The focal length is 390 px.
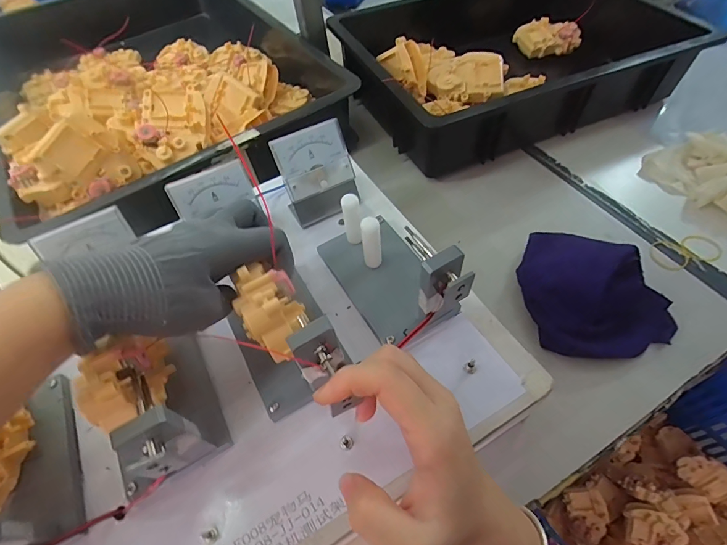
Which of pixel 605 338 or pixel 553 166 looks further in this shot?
pixel 553 166

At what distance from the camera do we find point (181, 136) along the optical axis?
428 mm

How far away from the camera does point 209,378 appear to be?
0.978 feet

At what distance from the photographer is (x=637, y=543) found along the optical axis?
69.3 cm

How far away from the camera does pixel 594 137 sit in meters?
0.578

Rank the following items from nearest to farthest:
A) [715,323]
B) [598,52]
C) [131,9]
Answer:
[715,323] < [598,52] < [131,9]

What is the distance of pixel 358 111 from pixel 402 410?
529 mm

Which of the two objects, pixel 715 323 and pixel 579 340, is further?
pixel 715 323

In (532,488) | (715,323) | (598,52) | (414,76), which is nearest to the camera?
(532,488)

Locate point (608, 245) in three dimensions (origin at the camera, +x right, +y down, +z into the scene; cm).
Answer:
(23.3, -2.6, 37.0)

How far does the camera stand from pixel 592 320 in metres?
0.347

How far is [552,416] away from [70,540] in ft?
1.203

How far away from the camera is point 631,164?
0.509 meters

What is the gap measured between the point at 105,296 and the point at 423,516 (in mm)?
192

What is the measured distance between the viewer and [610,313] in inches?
13.76

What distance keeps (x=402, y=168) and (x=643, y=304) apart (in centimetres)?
30.9

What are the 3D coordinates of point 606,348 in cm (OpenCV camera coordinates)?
(21.7, 6.8, 34.7)

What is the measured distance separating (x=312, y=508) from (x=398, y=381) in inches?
4.68

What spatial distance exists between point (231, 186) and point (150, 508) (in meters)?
0.242

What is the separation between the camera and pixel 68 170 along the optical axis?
1.255 feet

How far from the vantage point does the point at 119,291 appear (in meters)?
0.201

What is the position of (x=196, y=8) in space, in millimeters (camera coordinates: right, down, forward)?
(-349, -553, 813)

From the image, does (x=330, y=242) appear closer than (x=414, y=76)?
Yes
